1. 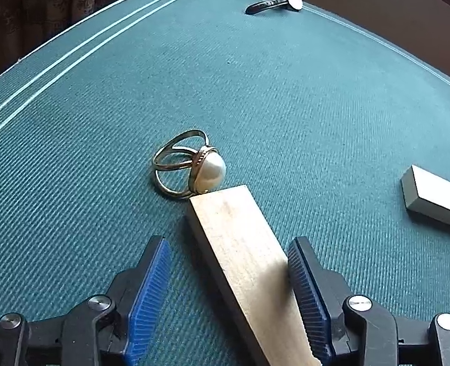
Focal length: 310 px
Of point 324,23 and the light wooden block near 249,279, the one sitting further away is point 324,23.
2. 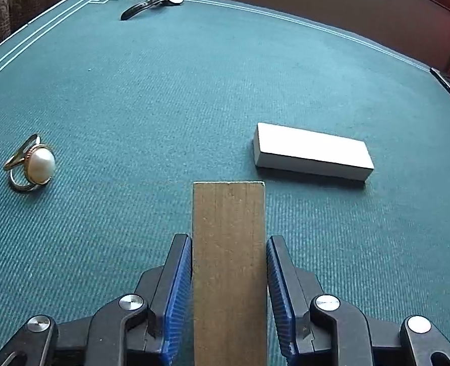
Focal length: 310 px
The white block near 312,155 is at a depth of 208 mm.
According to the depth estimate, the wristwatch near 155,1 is 367 mm from the camera.
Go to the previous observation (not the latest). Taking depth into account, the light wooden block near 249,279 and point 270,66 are 200 mm apart.
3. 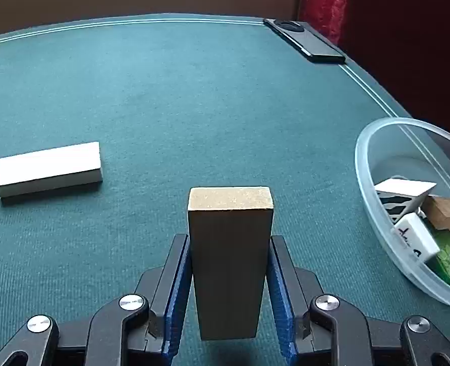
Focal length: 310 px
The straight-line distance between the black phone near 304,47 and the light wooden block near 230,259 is 428 mm.
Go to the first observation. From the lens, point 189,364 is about 106 mm away.
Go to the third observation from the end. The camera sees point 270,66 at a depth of 258 mm.
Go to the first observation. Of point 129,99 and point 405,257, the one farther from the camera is point 129,99.
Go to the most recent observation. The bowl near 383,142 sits 290 mm from the camera.
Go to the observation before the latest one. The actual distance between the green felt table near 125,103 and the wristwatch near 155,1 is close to 227 mm.
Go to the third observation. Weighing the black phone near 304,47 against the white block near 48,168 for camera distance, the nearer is the white block.
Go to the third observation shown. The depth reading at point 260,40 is 455 mm.
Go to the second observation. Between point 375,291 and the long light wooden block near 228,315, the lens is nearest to the long light wooden block near 228,315.
